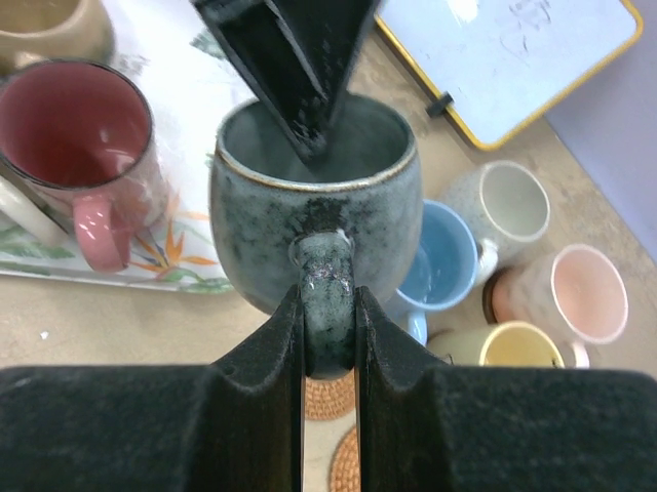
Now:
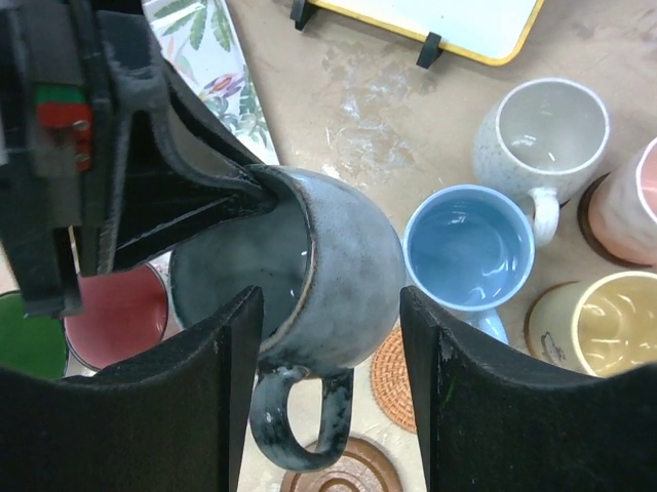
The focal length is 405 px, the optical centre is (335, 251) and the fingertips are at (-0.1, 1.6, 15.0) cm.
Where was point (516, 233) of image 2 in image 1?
[461, 263]
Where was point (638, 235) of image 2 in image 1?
[533, 308]
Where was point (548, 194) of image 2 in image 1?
[493, 247]
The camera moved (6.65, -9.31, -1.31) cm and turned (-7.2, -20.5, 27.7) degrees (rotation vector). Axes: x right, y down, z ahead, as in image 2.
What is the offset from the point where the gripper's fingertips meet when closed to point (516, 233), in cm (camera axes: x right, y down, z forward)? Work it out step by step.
Match in image 1: (461, 263)
Lens distortion: small
Without the rotation = (461, 263) rotated by (7.2, 20.5, -27.7) degrees = (621, 97)
Shift in y = 97 - 233 = -136 px
Pixels from centre = 97 - 251 = -154 px
Depth = (focal length · move down - pixels from centre · move ahead) / shift = (405 · (-9.31) - (-154) · (-1.31)) / (-136) = (-3770.55 - 201.74) / (-136) = -3972.29 / (-136) = 29.2 cm
Right of the camera ≈ 13.2 cm
Down from the camera ≈ -1.3 cm
Offset = (right, down, depth) - fingertips = (13.2, -1.3, 29.2) - (-0.1, 1.6, 15.0) = (13.3, -2.9, 14.2) cm
Between the fingers? no
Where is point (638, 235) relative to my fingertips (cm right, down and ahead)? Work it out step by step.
Match in image 1: (533, 308)
Lens distortion: small
Without the rotation = (533, 308) rotated by (7.2, 20.5, -27.7) degrees = (751, 96)
Shift in y = 96 - 235 = -139 px
Pixels from centre = 96 - 251 = -155 px
Depth = (focal length · move down - pixels from centre · move ahead) / shift = (405 · (-9.31) - (-155) · (-1.31)) / (-139) = (-3770.55 - 203.05) / (-139) = -3973.6 / (-139) = 28.6 cm
Right of the camera ≈ 21.7 cm
Down from the camera ≈ -1.2 cm
Offset = (right, down, depth) - fingertips = (21.7, -1.2, 28.6) - (-0.1, 1.6, 15.0) = (21.8, -2.8, 13.6) cm
Between the fingers? no
